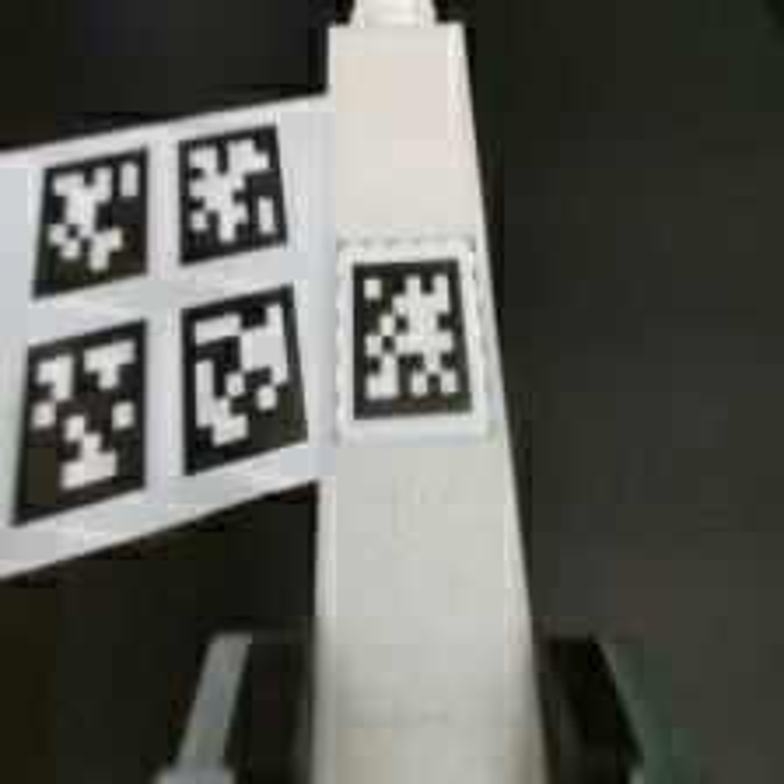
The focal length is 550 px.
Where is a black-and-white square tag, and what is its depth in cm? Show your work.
Location: (243, 372)
Opposite edges: (186, 384), (298, 374)
Size in pixels = √((298 - 186)² + (384 - 374)²) = 112 px
True size ≈ 4.5 cm
Depth = focal length × true size / size in pixels = 550 × 4.5 / 112 = 22.1 cm
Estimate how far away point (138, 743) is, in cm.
18.0
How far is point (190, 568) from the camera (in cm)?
20.0
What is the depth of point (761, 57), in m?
0.316
